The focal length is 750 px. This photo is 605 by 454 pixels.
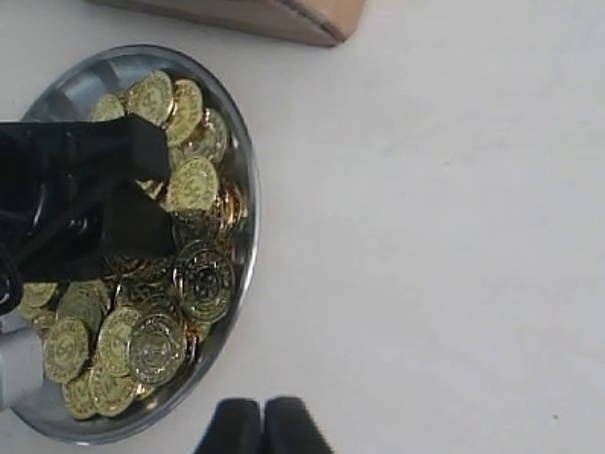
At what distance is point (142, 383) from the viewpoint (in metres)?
0.334

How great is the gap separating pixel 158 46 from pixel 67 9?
10.9 cm

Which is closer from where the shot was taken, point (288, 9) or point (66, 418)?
point (288, 9)

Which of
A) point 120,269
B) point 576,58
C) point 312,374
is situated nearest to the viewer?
point 576,58

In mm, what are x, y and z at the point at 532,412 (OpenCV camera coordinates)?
(79, 64, 264)

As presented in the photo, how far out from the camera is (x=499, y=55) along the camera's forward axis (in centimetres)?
30.0

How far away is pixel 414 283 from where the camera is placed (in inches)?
11.73

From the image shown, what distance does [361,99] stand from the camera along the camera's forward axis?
330mm

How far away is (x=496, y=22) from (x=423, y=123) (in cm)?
4.7

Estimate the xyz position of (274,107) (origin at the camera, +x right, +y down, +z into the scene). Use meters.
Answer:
(-0.013, -0.057, 0.355)

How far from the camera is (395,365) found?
29.5cm

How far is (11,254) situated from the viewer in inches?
9.81

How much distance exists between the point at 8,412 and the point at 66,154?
219mm

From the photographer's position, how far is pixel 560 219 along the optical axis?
0.273 metres

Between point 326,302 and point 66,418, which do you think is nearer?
point 326,302

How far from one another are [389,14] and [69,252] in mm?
171

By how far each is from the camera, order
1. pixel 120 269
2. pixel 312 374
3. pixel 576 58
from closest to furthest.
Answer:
1. pixel 576 58
2. pixel 312 374
3. pixel 120 269

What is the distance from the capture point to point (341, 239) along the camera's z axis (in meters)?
0.320

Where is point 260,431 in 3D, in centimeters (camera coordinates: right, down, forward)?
(-0.6, 2.8, 10.1)

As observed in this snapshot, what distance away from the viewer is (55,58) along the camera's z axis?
0.459 metres

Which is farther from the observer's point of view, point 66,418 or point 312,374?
point 66,418

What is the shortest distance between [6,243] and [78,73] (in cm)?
18.9
